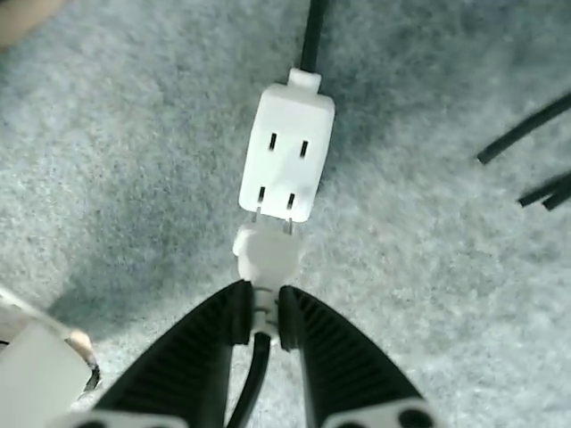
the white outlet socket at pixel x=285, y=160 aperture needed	1.1 inches.
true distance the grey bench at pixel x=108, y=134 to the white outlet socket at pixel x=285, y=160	3.1 inches.
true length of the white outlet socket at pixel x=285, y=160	2.2 inches.
